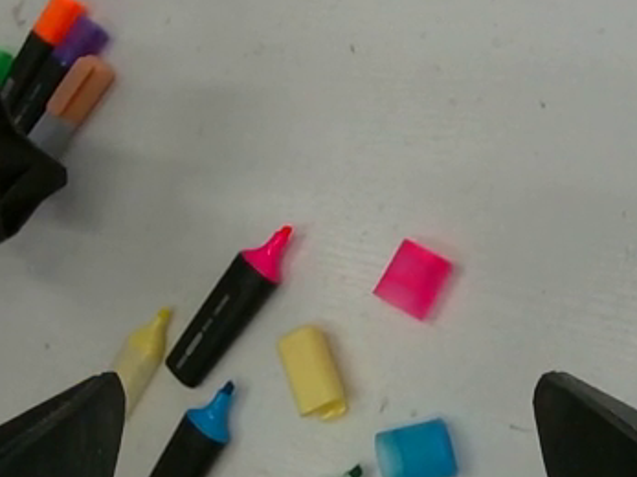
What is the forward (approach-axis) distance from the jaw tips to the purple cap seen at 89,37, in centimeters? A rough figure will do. 32 centimeters
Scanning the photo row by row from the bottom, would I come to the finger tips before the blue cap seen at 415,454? no
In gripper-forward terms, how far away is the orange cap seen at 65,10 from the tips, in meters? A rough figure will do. 0.35 meters
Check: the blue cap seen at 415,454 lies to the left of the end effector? no
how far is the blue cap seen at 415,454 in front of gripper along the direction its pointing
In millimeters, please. 58 millimeters
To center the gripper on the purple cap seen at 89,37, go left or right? left
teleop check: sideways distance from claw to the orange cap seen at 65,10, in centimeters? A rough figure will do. 17 centimeters left
